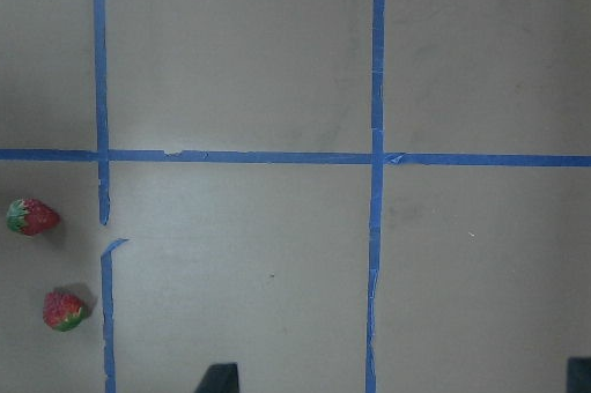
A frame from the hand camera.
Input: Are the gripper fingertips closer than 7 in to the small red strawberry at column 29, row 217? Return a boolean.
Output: False
